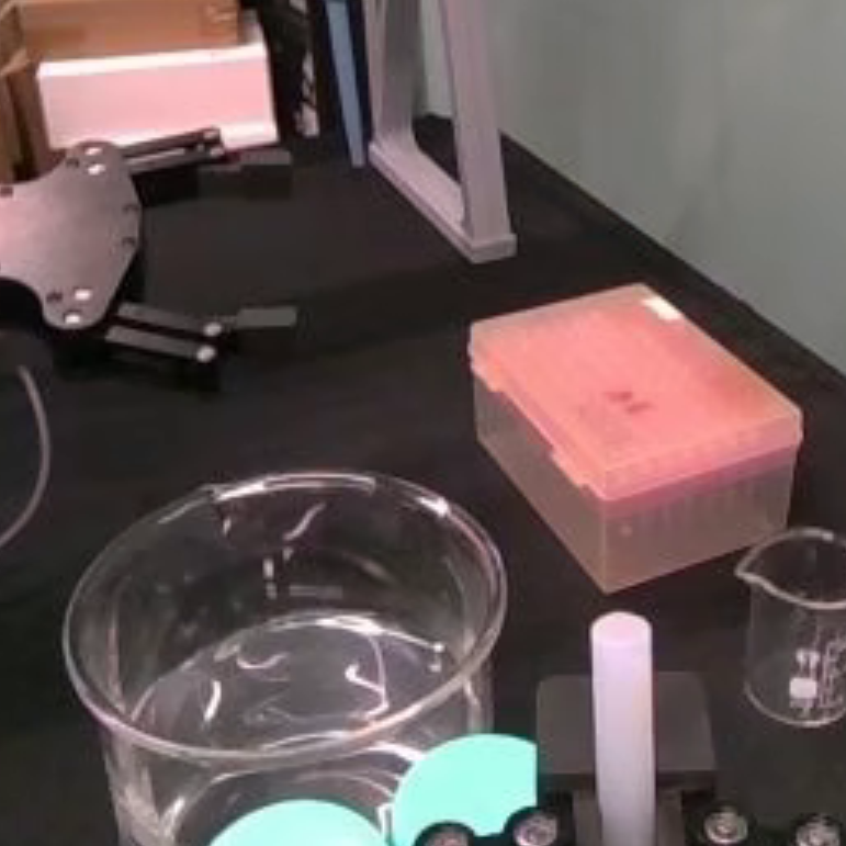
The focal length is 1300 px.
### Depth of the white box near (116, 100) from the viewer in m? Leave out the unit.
1.791

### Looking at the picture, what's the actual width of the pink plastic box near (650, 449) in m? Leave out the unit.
0.108

